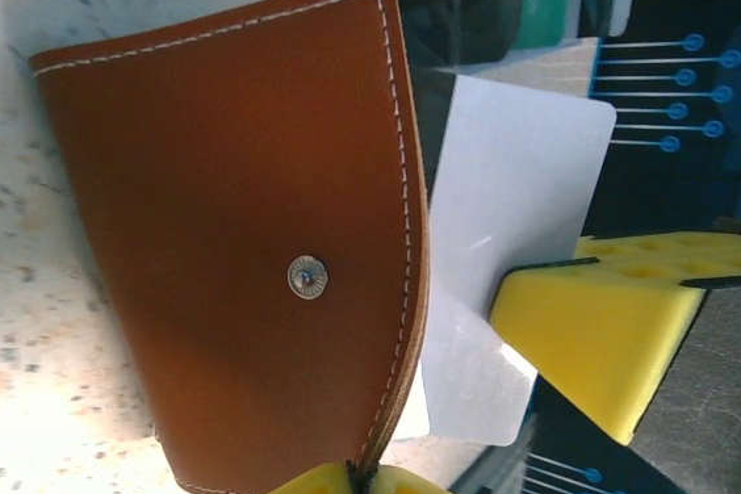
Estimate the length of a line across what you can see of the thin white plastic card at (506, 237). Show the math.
Physical size ≈ 8.5 cm
Edges: (467, 441), (536, 90)
Size in the image = √((536 − 467)² + (441 − 90)²) = 358 px
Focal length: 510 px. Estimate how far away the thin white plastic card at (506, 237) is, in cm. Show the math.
Distance from the camera = focal length × physical size / size in the image = 510 × 8.5 / 358 = 12.1 cm
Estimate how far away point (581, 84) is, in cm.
53.4
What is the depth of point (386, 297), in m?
0.097
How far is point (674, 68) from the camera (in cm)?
58.7
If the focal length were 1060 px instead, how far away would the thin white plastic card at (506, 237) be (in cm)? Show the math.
Distance from the camera = focal length × physical size / size in the image = 1060 × 8.5 / 358 = 25.2 cm
